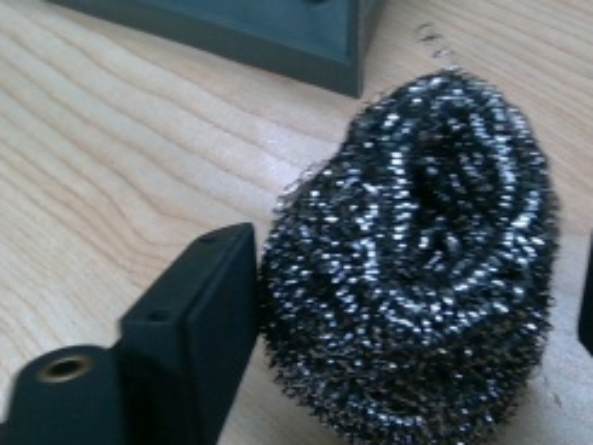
Question: Which is further into the scene, the point at (228, 332) or the point at (160, 39)?
Answer: The point at (160, 39) is the farther one.

Question: Taking depth into account, what's the distance between the point at (206, 187) and the point at (206, 54) in centimetres?
Answer: Around 4.8 cm, point to point.

Question: For this image, determine the depth of the point at (378, 363). Give it in centimetres.
Answer: 7.3 cm, roughly.

Question: Which has more distance from the camera: the point at (32, 356) or the point at (206, 54)?
Answer: The point at (206, 54), by depth.

Question: If I'm looking through this camera, how far away is the point at (30, 269) in centimetres?
Answer: It's roughly 14.5 cm from the lens.

